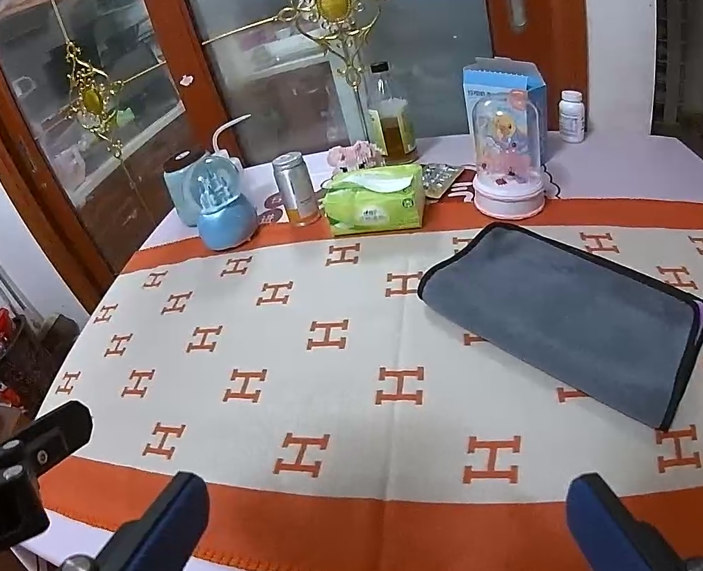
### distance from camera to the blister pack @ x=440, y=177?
Around 70.5 cm.

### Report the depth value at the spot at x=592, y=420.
Depth: 32.1 cm.

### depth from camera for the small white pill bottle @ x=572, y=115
Close to 70.4 cm.

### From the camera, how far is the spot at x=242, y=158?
102.0 cm, roughly.

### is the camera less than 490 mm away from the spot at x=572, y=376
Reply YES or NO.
YES

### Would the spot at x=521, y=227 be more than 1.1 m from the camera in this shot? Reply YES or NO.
NO

